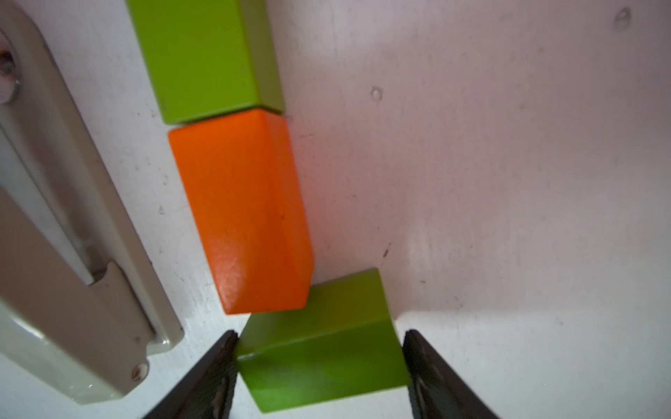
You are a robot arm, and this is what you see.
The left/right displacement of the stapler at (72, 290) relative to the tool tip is 4 inches left.
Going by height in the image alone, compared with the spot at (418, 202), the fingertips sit lower.
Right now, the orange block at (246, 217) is 2 inches from the gripper tips.
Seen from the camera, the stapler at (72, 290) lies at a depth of 3 inches.
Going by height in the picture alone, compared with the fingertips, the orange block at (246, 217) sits higher.
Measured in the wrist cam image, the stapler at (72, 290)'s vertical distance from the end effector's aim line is 1 inch up.
